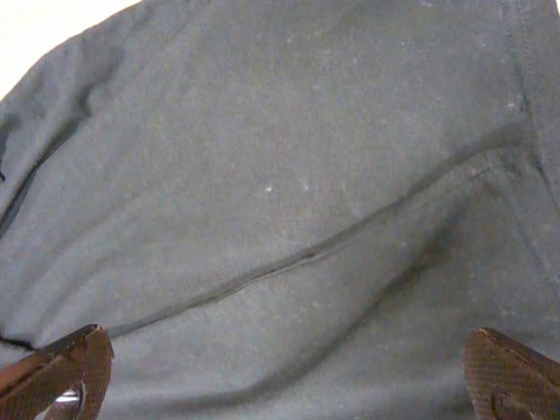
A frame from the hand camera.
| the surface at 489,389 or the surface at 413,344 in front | The surface at 489,389 |
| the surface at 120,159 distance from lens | 28.4 cm |
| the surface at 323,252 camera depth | 23.2 cm |
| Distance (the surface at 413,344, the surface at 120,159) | 23.8 cm |
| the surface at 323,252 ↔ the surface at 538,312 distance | 11.7 cm |
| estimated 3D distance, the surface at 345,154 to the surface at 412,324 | 10.6 cm |
